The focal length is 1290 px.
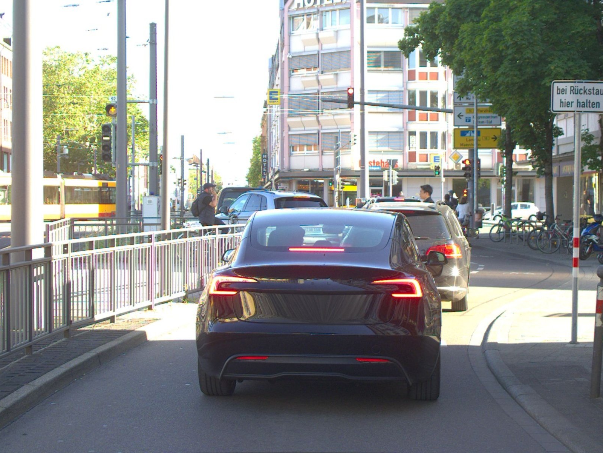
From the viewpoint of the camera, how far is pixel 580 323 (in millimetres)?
15672

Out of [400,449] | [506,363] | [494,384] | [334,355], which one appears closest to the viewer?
[400,449]

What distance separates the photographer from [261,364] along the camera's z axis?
29.7 ft

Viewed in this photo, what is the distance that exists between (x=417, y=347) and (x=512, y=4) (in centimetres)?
2630

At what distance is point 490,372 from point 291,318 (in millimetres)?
3151

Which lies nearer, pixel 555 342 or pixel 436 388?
pixel 436 388

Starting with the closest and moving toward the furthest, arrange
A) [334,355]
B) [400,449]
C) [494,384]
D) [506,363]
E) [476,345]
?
[400,449] → [334,355] → [494,384] → [506,363] → [476,345]

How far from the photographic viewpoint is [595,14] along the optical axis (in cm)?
3283

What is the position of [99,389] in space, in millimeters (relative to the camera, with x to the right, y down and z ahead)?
(-1609, 1289, 10258)

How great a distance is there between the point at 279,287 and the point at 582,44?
80.2ft

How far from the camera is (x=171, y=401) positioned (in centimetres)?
986

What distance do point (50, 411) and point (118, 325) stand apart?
488 cm

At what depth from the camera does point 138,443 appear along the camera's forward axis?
8.10 metres

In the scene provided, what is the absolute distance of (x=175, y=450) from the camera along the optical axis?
7.89 meters

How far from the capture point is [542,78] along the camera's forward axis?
32.5 metres

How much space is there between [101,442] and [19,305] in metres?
2.74

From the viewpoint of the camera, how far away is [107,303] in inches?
535

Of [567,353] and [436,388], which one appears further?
[567,353]

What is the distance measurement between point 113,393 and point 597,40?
28447 millimetres

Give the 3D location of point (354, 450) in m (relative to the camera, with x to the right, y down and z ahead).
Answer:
(0.32, 1.37, 7.98)

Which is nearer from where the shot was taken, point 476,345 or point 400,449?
point 400,449

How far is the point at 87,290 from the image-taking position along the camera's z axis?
12946mm

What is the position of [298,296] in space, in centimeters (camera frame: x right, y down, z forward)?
(-2, 48, 902)
